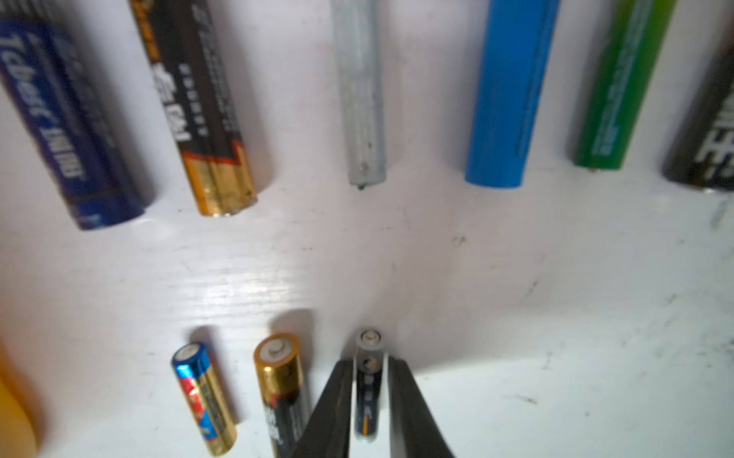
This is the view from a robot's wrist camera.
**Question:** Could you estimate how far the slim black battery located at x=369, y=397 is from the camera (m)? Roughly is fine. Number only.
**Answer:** 0.09

